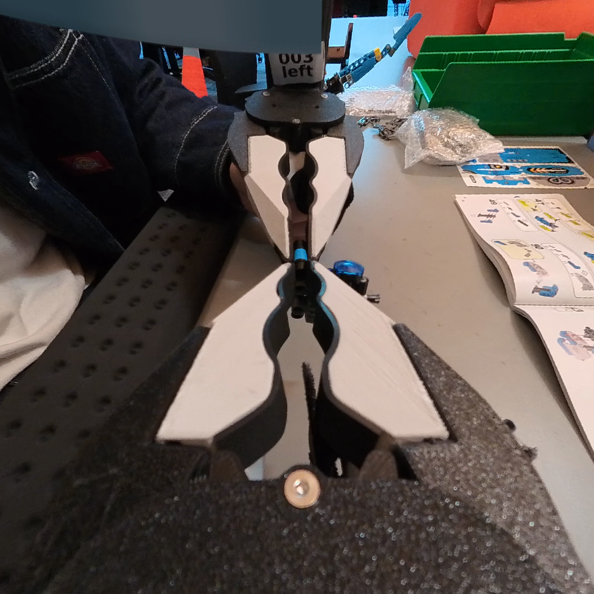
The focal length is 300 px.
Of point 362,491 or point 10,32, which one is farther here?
point 10,32

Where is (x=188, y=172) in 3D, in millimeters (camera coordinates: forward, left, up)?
(325, 115, 134)

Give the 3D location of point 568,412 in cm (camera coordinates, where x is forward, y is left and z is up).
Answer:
(19.7, -18.5, -7.8)

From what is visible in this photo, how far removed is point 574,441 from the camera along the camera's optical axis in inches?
7.27

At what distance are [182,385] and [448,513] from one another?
6.2cm

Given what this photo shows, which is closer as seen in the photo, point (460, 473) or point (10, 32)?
point (460, 473)

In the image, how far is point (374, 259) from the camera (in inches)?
12.14

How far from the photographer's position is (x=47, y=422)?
19.4 cm

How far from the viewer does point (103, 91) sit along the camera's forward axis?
27.9 cm

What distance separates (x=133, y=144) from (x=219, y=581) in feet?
1.231

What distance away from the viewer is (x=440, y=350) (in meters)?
0.234

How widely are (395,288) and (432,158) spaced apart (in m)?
0.255

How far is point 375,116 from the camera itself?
1.845 ft

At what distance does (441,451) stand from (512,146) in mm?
578

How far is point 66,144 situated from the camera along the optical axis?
0.282m

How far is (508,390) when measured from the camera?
0.686 feet

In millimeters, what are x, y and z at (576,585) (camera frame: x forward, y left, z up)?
(43, -41, -42)

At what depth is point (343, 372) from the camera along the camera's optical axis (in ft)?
0.257

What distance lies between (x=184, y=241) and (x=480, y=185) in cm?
38.1

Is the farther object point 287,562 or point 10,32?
point 10,32

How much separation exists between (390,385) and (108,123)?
1.144ft
